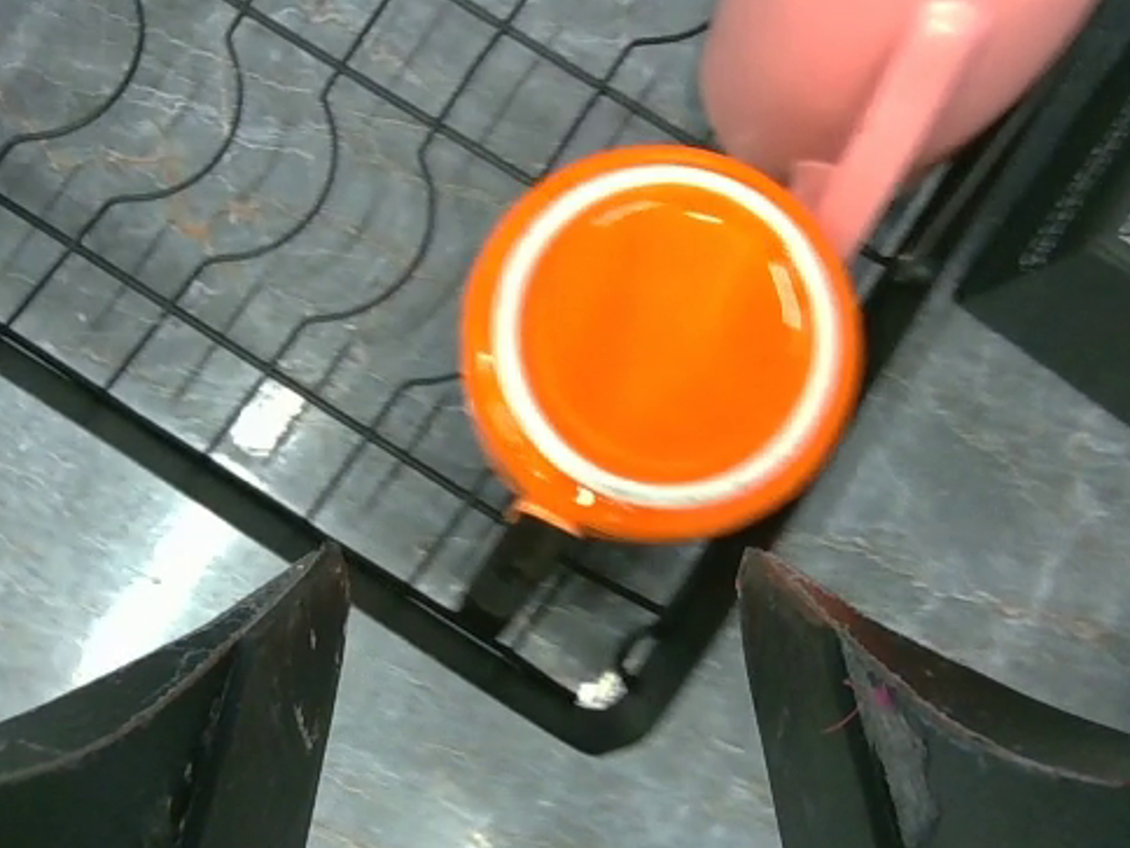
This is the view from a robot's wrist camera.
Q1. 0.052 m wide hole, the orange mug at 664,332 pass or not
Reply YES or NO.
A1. NO.

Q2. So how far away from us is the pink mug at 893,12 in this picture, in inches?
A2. Close to 7.1 in.

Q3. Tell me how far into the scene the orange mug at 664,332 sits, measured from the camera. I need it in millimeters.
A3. Maybe 188 mm.

